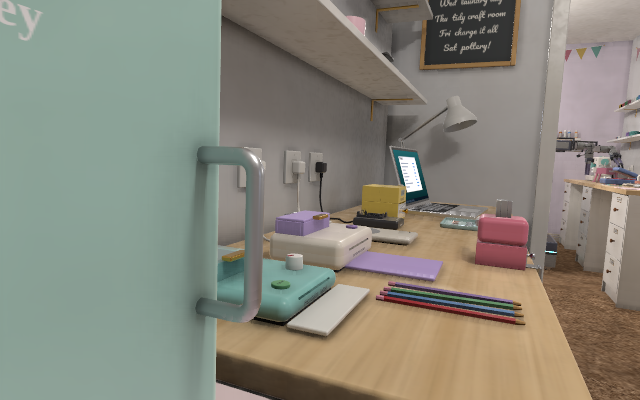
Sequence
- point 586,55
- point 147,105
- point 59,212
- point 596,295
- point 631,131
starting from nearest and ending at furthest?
point 59,212, point 147,105, point 596,295, point 631,131, point 586,55

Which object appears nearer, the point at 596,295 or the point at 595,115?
the point at 596,295

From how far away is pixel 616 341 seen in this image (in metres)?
2.187

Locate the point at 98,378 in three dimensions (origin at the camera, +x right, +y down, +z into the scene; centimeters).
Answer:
(-7.7, 6.2, 13.9)

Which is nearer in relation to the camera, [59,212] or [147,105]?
[59,212]

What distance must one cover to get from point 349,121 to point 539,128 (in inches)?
33.73

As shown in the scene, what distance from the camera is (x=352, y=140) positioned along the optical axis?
1484 millimetres

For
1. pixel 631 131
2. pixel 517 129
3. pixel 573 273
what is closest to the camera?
pixel 517 129

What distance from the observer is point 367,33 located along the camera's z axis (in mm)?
1550

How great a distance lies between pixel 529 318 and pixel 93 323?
1.544 feet

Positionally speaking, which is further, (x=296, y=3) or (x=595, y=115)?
(x=595, y=115)

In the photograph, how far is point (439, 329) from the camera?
0.425 m

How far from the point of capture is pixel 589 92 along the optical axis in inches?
191.25

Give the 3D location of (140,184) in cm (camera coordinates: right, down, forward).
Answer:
(-6.7, -0.6, 14.9)

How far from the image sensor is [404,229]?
41.25 inches

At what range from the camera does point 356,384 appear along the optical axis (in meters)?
0.314

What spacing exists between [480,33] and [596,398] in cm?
159.4

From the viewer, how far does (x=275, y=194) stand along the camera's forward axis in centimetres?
98.0

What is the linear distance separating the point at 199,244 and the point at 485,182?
70.58 inches

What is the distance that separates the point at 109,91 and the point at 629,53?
19.946 feet

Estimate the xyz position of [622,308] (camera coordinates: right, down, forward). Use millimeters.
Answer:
(2049, 735, 2717)

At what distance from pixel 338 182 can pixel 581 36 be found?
4.716 metres

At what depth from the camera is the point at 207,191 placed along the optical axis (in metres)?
0.185
